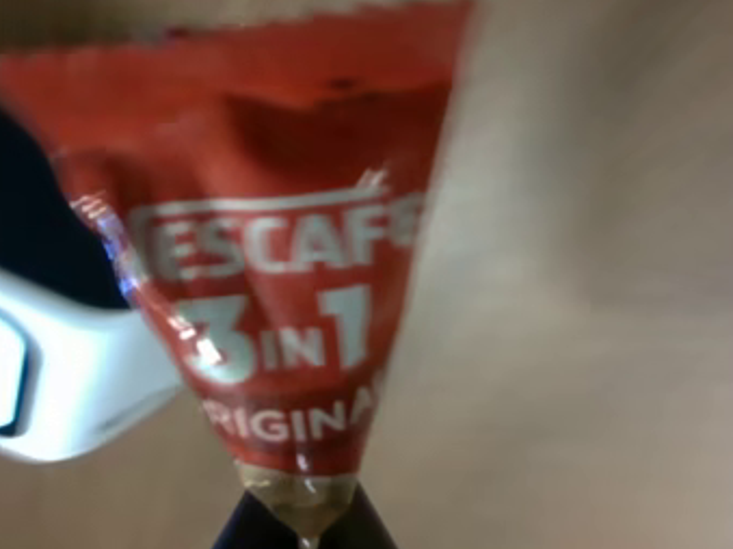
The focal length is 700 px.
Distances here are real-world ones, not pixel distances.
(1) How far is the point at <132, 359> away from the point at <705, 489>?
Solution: 15.6 centimetres
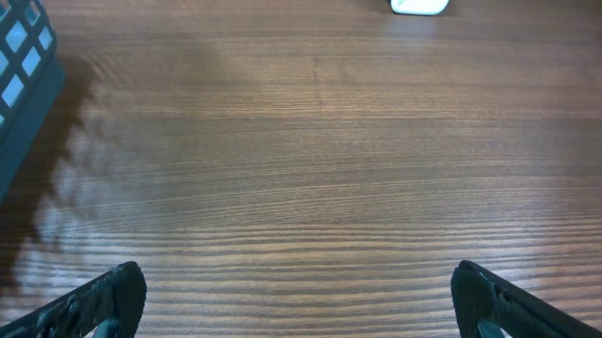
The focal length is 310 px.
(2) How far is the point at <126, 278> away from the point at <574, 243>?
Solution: 34.0 centimetres
